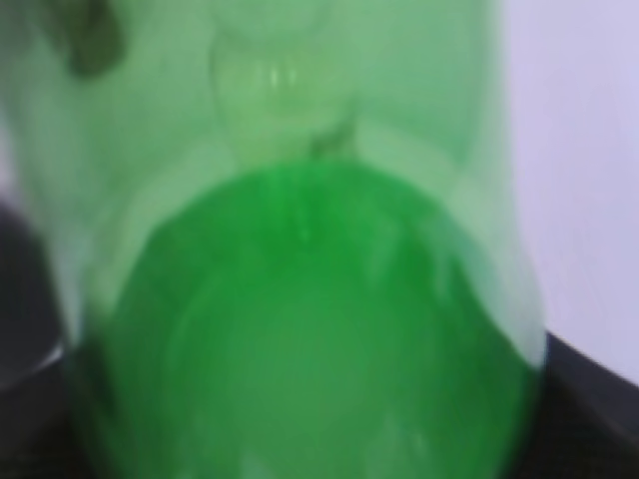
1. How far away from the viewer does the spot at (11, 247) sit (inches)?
Roughly 7.7 inches
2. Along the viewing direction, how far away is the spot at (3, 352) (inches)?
Roughly 8.1 inches
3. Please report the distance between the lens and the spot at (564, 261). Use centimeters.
Roughly 21.9 centimeters
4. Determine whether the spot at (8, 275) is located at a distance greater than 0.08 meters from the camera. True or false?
True
